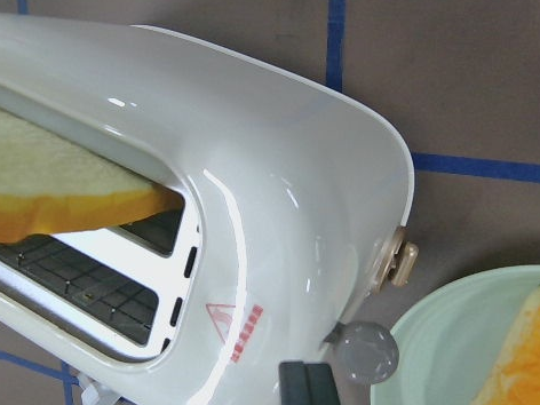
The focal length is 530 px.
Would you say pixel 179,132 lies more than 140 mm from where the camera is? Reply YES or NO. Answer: YES.
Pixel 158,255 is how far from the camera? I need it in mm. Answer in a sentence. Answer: In camera coordinates, pixel 158,255 has a depth of 198 mm.
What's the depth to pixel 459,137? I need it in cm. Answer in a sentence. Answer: The range from the camera to pixel 459,137 is 29.5 cm.
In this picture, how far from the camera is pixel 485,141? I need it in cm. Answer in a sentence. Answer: Relative to the camera, pixel 485,141 sits at a depth of 29.0 cm.
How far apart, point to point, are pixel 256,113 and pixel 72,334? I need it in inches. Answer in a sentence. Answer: Between pixel 256,113 and pixel 72,334, the distance is 4.9 in.
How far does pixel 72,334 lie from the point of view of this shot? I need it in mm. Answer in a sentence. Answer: Pixel 72,334 has a depth from the camera of 226 mm.
